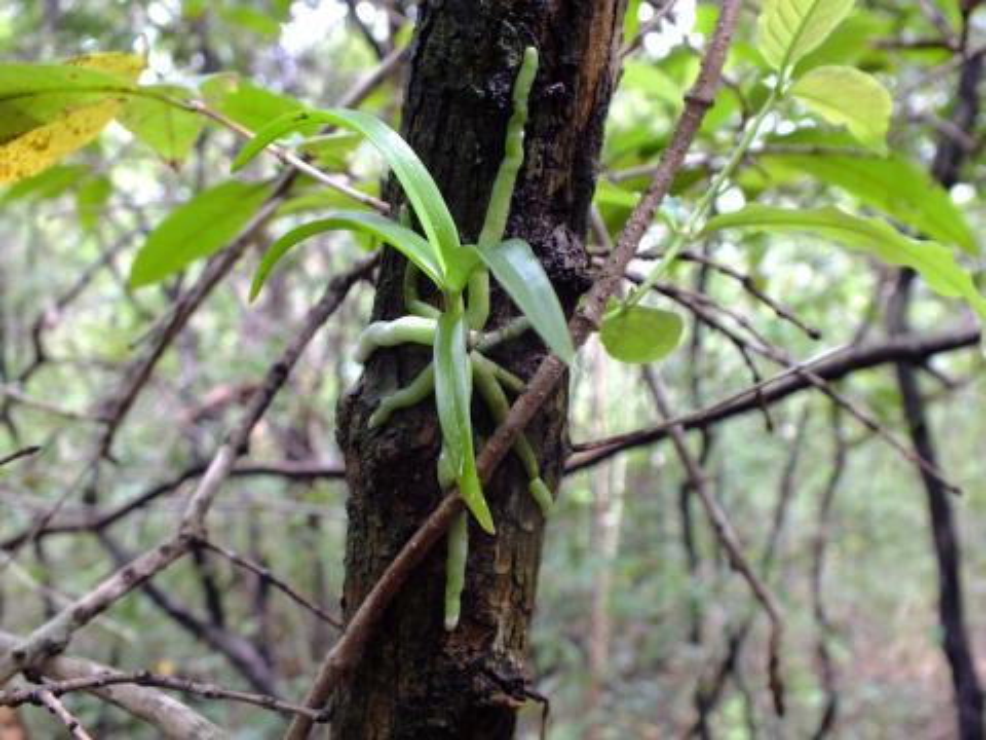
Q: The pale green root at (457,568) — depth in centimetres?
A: roughly 36.6 cm
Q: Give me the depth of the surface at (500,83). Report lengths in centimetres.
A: roughly 37.0 cm
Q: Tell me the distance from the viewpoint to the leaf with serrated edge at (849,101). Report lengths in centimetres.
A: roughly 48.2 cm
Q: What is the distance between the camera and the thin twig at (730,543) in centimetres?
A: roughly 54.6 cm
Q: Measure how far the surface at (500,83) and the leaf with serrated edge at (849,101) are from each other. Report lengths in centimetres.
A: roughly 16.4 cm
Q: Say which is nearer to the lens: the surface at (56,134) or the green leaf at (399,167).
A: the green leaf at (399,167)
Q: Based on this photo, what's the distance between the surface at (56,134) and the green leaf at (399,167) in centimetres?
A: roughly 18.3 cm
